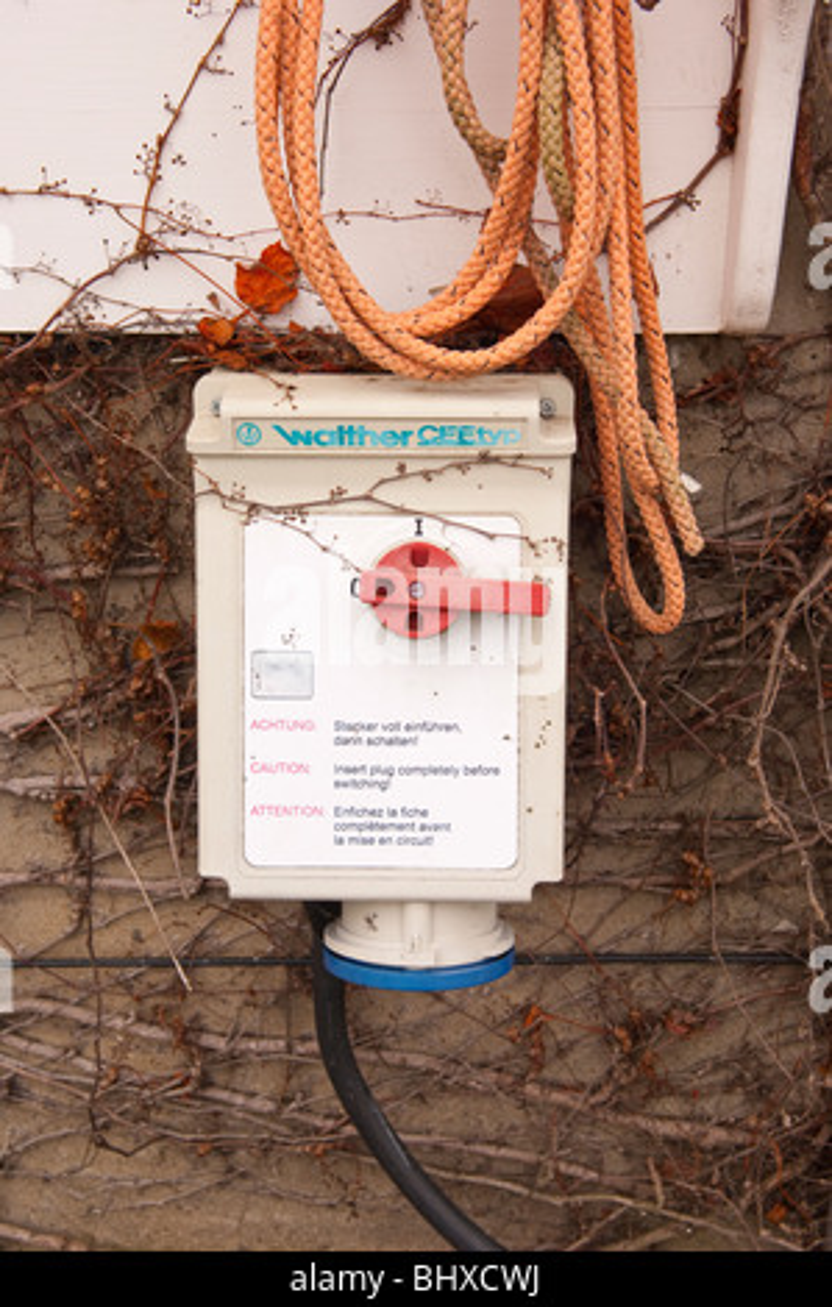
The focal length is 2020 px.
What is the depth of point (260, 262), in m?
0.779
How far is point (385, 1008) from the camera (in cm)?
85.7
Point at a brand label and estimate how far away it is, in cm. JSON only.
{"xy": [390, 437], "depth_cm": 69.7}
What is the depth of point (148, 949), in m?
0.854
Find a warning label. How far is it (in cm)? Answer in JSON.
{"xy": [368, 721], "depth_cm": 70.5}
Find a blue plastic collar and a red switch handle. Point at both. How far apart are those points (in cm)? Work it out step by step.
Blue plastic collar: pixel (418, 974), depth ≈ 72.0 cm
Red switch handle: pixel (441, 590), depth ≈ 68.2 cm
Offset in the image plane ≈ 13.6 cm
Depth offset = 72.0 - 68.2 = 3.8 cm
Distance = √(offset in the image plane² + depth offset²) = √(13.6² + 3.8²) = 14.1 cm
